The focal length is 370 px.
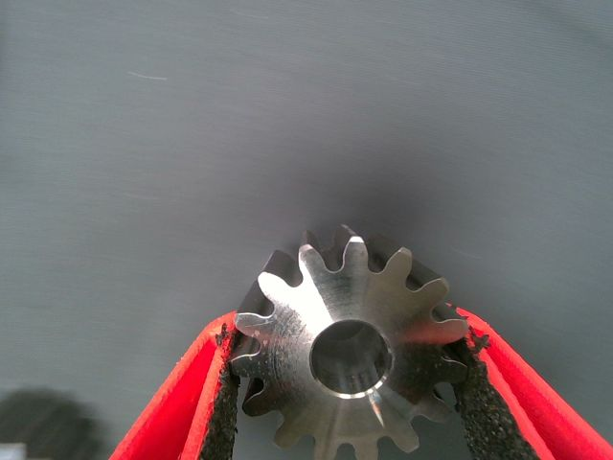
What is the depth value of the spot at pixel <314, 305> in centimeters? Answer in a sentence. The distance from the camera to the spot at pixel <314, 305> is 7.2 centimetres.
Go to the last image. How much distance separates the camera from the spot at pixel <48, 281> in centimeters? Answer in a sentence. The range from the camera to the spot at pixel <48, 281> is 10.5 centimetres.
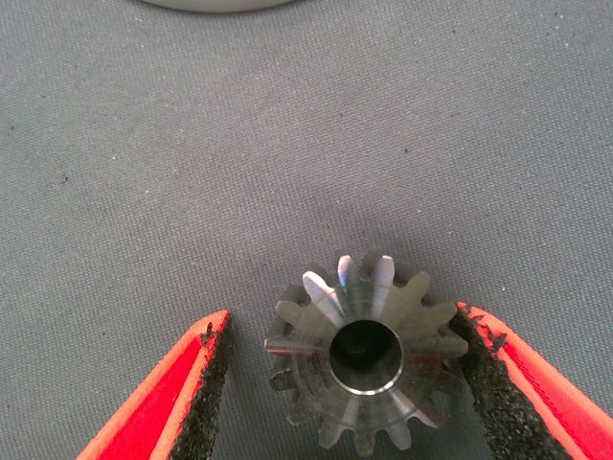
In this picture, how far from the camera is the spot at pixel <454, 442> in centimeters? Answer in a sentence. The spot at pixel <454, 442> sits 9.7 centimetres from the camera.
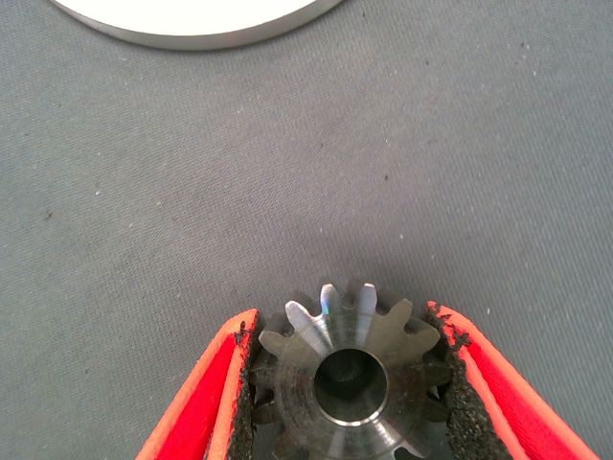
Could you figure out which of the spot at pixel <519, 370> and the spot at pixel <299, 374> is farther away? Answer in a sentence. Looking at the spot at pixel <519, 370> and the spot at pixel <299, 374>, the one further back is the spot at pixel <519, 370>.
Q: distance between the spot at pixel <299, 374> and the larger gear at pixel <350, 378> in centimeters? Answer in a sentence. Measured point to point, the spot at pixel <299, 374> and the larger gear at pixel <350, 378> are 1.4 centimetres apart.
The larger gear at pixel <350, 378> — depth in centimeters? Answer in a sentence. Along the camera's viewing axis, the larger gear at pixel <350, 378> is 8.2 centimetres out.
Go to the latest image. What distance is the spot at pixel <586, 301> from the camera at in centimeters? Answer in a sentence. The picture puts the spot at pixel <586, 301> at a depth of 10.0 centimetres.
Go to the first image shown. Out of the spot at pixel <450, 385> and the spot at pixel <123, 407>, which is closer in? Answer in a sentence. Looking at the spot at pixel <450, 385> and the spot at pixel <123, 407>, the camera sits closer to the spot at pixel <450, 385>.
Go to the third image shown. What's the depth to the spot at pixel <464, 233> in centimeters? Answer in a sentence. Seen from the camera, the spot at pixel <464, 233> lies at a depth of 10.1 centimetres.
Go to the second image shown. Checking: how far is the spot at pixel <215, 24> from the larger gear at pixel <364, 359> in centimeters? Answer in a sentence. The vector from the spot at pixel <215, 24> to the larger gear at pixel <364, 359> has a length of 9.6 centimetres.
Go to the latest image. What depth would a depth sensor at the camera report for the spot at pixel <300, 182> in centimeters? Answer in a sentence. The spot at pixel <300, 182> sits 10.3 centimetres from the camera.
